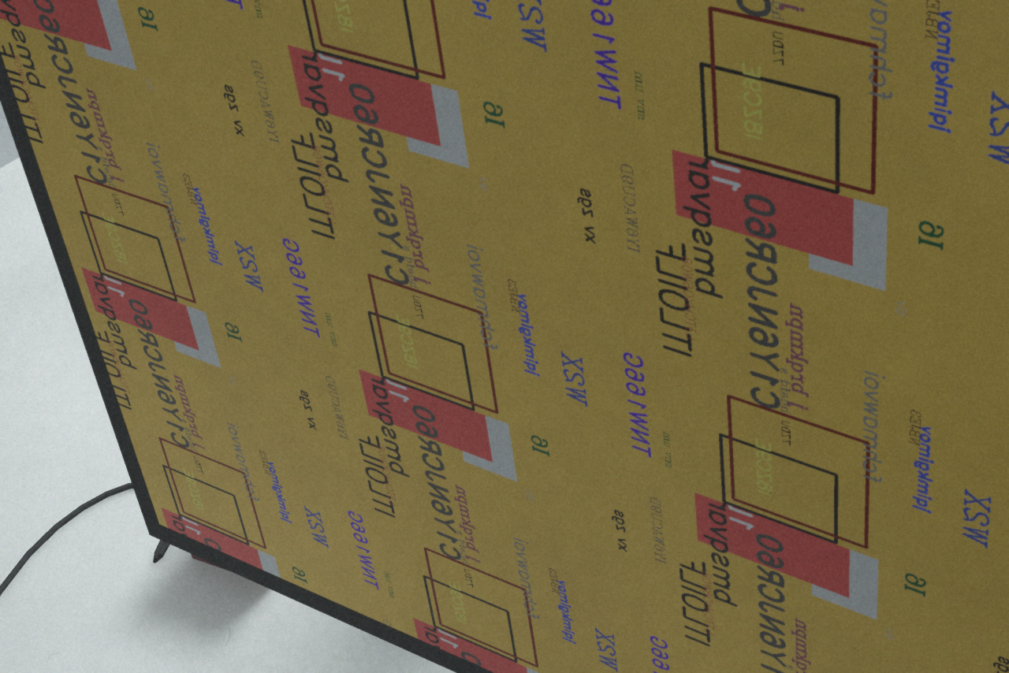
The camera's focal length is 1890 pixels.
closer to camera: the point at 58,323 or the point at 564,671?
Looks like the point at 564,671.
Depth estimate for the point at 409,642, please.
Estimated at 26.2 inches.
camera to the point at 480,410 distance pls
The depth is 21.9 inches.
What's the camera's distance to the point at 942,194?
Estimated at 16.1 inches.
